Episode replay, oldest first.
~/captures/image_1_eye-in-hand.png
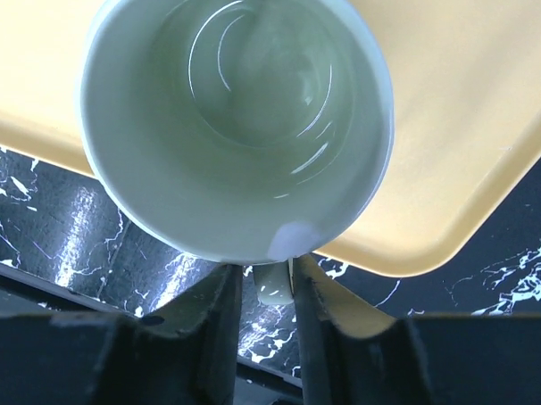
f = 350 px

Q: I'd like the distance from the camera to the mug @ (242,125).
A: 0.17 m
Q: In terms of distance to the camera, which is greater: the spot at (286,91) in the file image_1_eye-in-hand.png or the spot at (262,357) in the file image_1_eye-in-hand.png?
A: The spot at (262,357) in the file image_1_eye-in-hand.png
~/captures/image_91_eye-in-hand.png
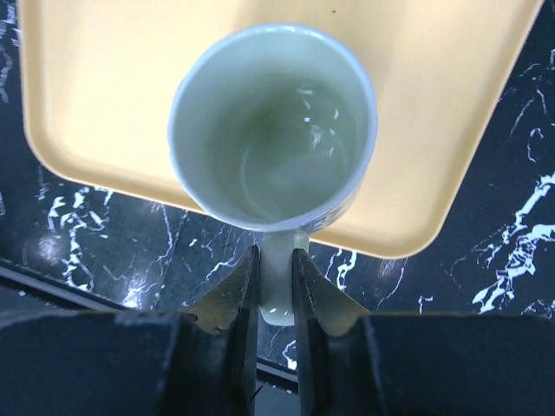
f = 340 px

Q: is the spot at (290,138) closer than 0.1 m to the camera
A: No
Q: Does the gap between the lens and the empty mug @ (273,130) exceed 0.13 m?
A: Yes
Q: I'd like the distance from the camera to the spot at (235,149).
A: 0.19 m
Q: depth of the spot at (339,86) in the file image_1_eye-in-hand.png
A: 0.15 m
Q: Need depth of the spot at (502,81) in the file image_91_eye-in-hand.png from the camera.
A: 0.21 m
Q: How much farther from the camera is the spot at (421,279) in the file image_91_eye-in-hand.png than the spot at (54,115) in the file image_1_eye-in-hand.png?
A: 0.09 m
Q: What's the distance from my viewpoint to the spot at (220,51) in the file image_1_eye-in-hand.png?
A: 0.16 m
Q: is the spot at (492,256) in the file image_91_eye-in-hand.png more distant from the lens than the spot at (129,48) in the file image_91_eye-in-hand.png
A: Yes
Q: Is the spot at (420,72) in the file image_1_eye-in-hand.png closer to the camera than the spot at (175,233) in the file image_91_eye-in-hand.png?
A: Yes
